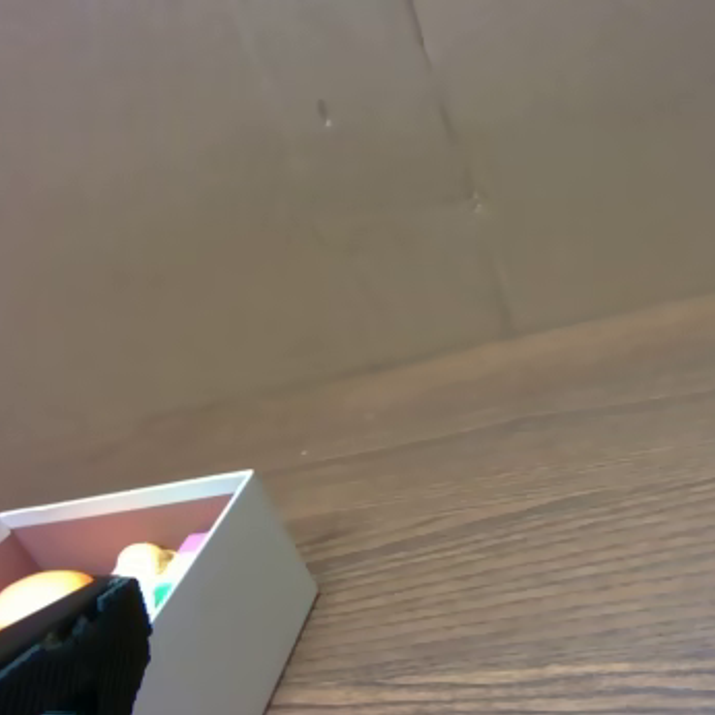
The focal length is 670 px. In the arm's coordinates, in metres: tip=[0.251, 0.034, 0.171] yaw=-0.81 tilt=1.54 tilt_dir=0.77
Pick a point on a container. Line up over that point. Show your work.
Container: pixel (246, 589)
Spot straight below the gripper: below the picture
Error right in the picture: about -0.152 m
Error up in the picture: about 0.179 m
Picture right, in the arm's axes = (cos(yaw), sin(yaw)) = (cos(-0.81), sin(-0.81)) = (0.689, -0.724)
Picture up, in the arm's axes = (-sin(yaw), cos(yaw)) = (0.724, 0.689)
Move = error right * picture right + error up * picture up = -0.152 * (0.689, -0.724) + 0.179 * (0.724, 0.689) = (0.025, 0.233) m
Goal = tip + move = (0.251, 0.034) + (0.025, 0.233) = (0.276, 0.267) m
Distance to move = sqrt(0.025^2 + 0.233^2) = 0.234 m
Lined up before the move (within 0.02 m)? 0.234 >= 0.02, so no
